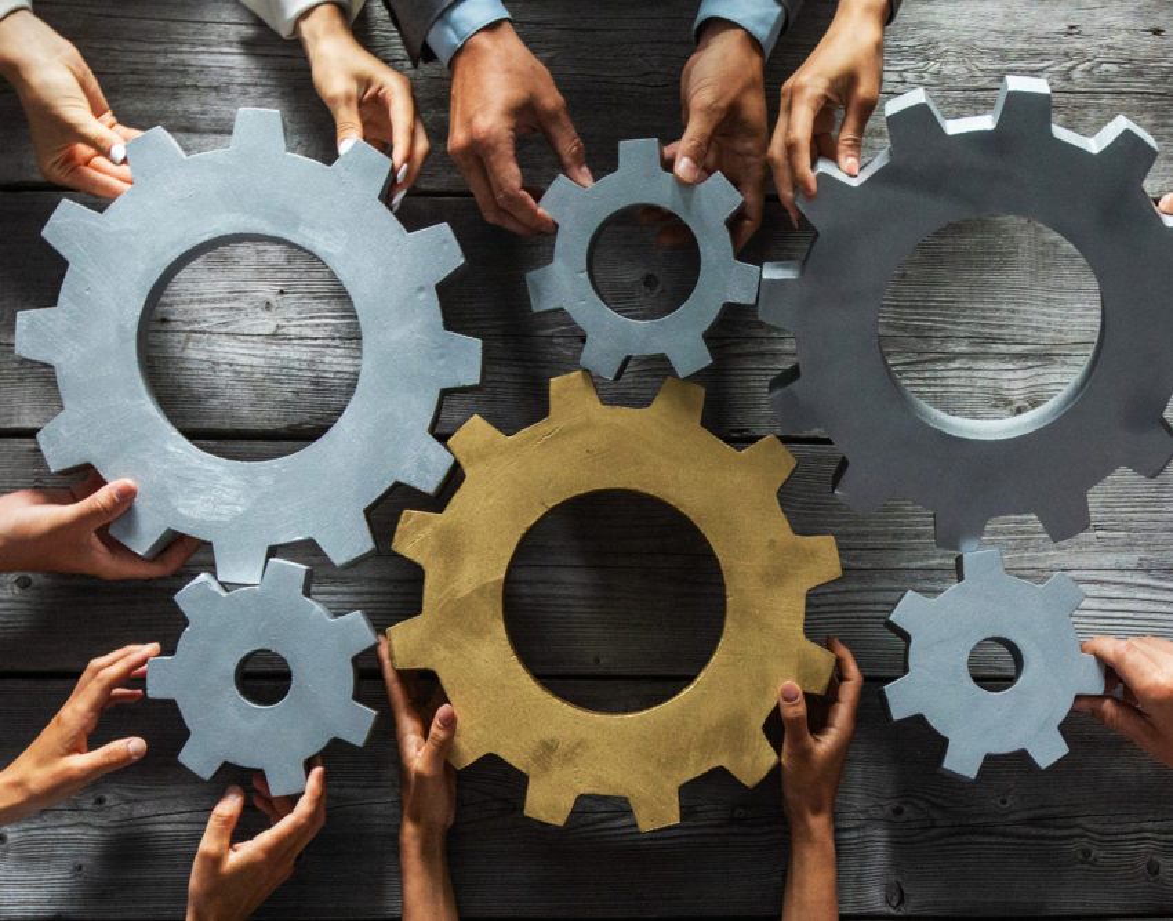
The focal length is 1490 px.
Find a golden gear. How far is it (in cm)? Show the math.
Position in the image: (661, 475)
Endpoints: (554, 380), (678, 819)
Apparent size = √((678 − 554)² + (819 − 380)²) = 456 px
Physical size ≈ 38.5 cm
Distance from the camera = focal length × physical size ÷ apparent size = 1490 × 38.5 ÷ 456 = 125.8 cm
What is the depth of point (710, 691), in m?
1.26
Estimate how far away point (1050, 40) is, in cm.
140.6
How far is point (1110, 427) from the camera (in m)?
1.24
